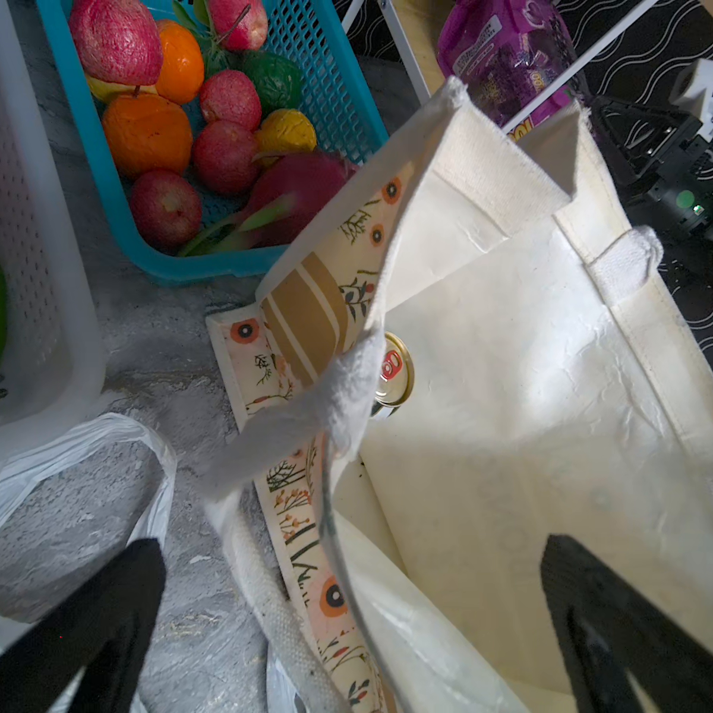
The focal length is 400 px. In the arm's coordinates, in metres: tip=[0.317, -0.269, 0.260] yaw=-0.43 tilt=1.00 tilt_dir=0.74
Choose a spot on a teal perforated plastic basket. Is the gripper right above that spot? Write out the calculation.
Teal perforated plastic basket: pixel (338, 92)
Spot straight below the gripper: (170, 541)
Offset right in the picture ≈ 0.079 m
Offset up in the picture ≈ 0.387 m
Picture right, in the arm's axes = (cos(yaw), sin(yaw)) = (cos(-0.43), sin(-0.43)) = (0.909, -0.417)
Picture up, in the arm's axes = (-sin(yaw), cos(yaw)) = (0.417, 0.909)
Move = offset right × picture right + offset up × picture up = 0.079 × (0.909, -0.417) + 0.387 × (0.417, 0.909) = (0.233, 0.319) m
Goal = tip + move = (0.317, -0.269) + (0.233, 0.319) = (0.550, 0.050) m
Length of the move = √(0.233² + 0.319²) = 0.395 m
Lined up (within 0.02 m)? 0.395 ≥ 0.02, so no
